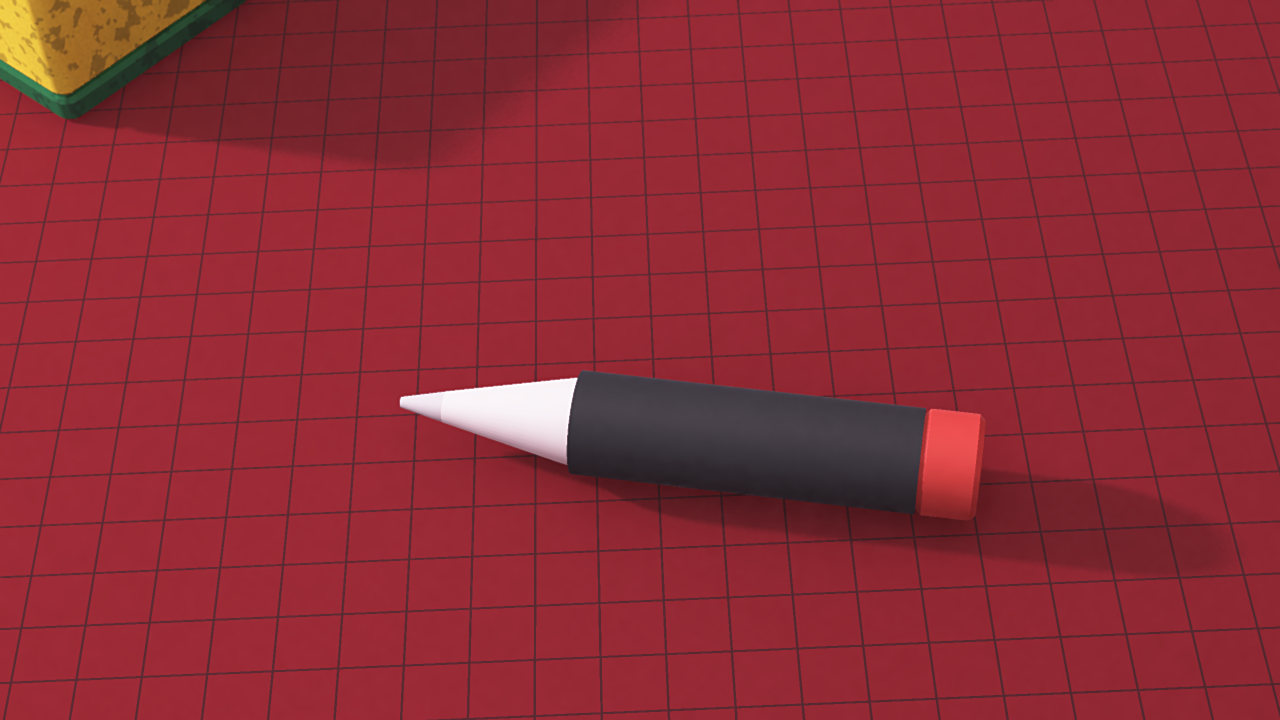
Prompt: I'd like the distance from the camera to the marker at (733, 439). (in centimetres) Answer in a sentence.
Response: The depth of the marker at (733, 439) is 37.8 centimeters.

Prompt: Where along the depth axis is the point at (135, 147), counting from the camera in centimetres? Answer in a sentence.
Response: Measured from the camera, the point at (135, 147) is 45.6 centimeters away.

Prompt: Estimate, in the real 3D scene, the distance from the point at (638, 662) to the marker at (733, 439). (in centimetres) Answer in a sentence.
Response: The distance separating the point at (638, 662) and the marker at (733, 439) is roughly 4.2 centimeters.

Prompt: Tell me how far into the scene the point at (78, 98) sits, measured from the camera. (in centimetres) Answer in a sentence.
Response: Looking through the camera, the point at (78, 98) is about 45.9 centimeters away.

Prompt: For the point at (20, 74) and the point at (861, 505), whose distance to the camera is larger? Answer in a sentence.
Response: In this photo, of the point at (20, 74) and the point at (861, 505), the more distant one is the point at (20, 74).

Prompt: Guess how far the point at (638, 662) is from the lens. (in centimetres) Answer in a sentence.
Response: In this image, the depth of the point at (638, 662) is roughly 36.8 centimeters.

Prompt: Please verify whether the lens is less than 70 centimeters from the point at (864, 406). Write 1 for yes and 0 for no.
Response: 1

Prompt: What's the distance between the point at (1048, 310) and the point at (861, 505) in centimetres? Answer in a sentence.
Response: Taking depth into account, the point at (1048, 310) and the point at (861, 505) are 6.4 centimeters apart.

